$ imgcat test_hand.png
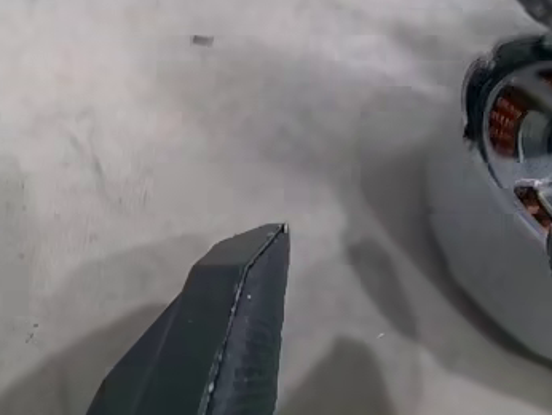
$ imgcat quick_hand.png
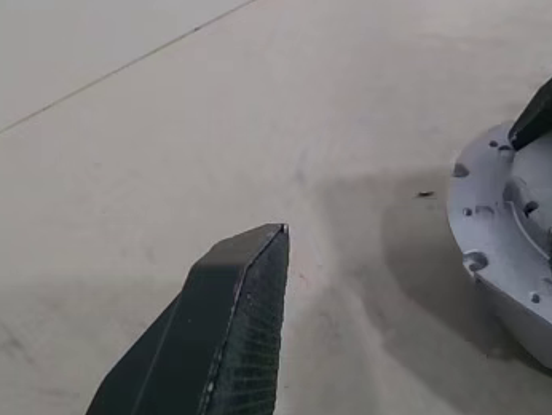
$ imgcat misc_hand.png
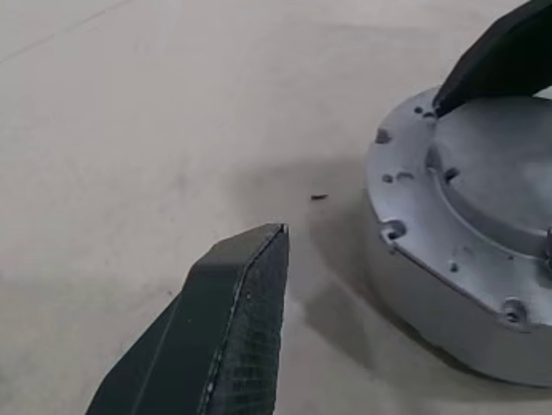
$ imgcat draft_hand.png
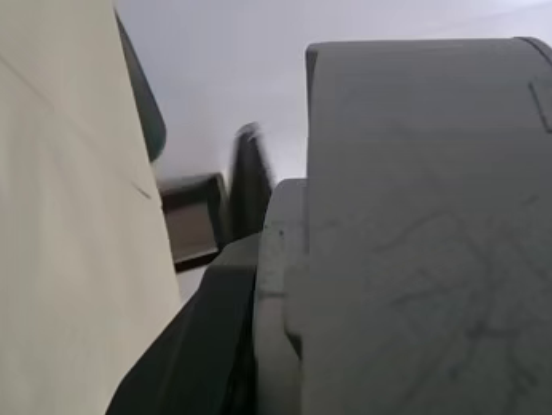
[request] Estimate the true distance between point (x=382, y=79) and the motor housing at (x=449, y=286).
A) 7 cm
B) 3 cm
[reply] B
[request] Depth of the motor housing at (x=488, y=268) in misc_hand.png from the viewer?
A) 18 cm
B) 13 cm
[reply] B
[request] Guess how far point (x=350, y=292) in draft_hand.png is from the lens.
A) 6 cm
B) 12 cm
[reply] A
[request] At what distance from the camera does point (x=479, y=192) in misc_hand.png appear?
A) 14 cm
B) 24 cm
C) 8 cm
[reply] A
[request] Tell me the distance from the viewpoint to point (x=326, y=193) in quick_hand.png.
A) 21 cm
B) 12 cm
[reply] A
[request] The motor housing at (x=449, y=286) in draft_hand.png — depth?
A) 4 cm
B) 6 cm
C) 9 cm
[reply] B
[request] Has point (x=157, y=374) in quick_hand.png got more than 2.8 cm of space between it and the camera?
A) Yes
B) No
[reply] A
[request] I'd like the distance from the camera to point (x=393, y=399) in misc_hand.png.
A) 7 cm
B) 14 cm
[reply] B
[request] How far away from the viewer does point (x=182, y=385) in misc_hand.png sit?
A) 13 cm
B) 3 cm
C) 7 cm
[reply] C
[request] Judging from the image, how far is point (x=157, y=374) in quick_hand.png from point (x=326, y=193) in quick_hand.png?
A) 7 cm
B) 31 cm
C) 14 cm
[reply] C
